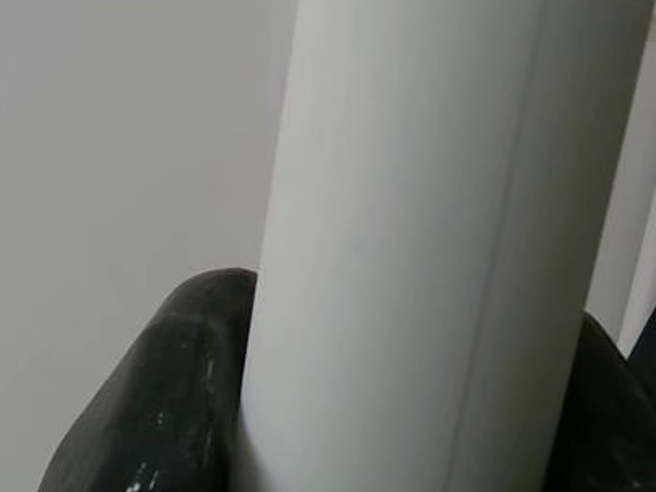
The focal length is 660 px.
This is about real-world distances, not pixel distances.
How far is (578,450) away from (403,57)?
40 mm

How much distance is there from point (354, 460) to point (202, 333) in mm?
21

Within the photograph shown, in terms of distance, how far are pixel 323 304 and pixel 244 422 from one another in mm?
15

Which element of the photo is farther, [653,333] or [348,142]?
[653,333]

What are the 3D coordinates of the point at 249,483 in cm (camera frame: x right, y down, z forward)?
(-0.8, 2.3, 6.3)

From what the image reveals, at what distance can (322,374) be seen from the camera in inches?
2.35

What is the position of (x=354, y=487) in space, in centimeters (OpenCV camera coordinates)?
(0.2, 2.2, 5.9)

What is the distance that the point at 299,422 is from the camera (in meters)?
0.061

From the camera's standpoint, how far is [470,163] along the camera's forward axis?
5.7 centimetres

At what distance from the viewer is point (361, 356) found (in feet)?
0.192

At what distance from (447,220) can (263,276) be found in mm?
19

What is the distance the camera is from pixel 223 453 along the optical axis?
6.2 centimetres

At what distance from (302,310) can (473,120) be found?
0.023 metres

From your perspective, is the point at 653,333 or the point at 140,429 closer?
the point at 140,429

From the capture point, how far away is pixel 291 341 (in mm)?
61

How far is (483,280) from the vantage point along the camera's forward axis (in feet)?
0.192

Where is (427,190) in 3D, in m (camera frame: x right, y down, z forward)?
(0.009, -0.005, 0.057)

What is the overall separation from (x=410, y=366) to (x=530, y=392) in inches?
0.48

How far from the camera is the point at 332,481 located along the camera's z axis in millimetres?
59

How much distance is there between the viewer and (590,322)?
0.248ft
